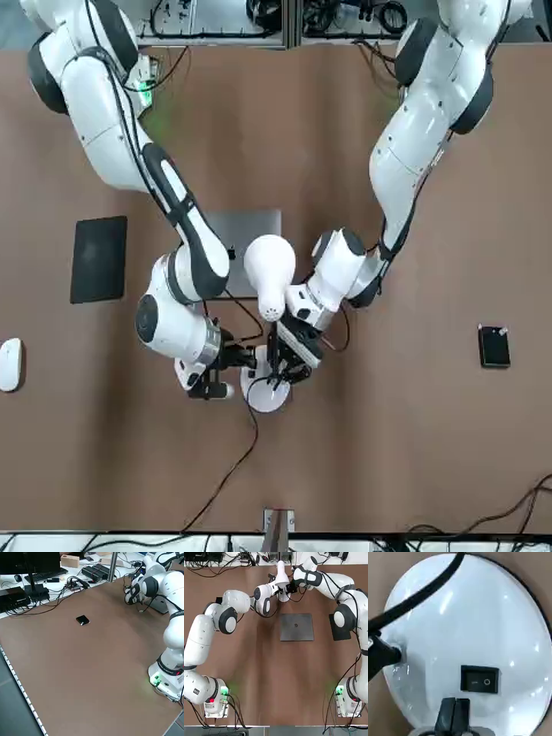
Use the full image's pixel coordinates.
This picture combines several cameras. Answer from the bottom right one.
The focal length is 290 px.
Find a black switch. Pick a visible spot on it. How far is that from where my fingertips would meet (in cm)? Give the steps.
Where the fingertips would meet: pixel (458, 710), depth ≈ 15.6 cm
Black switch: pixel (480, 681), depth ≈ 18.0 cm
Ahead = object depth - fingertip depth = 18.0 - 15.6 = 2.4 cm
Right of the fingertips ≈ 1.2 cm
Down from the fingertips ≈ -1.0 cm
Straight-line distance = √(ahead² + right² + down²) = √(2.4² + 1.2² + (-1.0)²) = 2.9 cm
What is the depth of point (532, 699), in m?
0.17
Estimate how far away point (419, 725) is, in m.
0.21
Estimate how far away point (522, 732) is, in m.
0.17
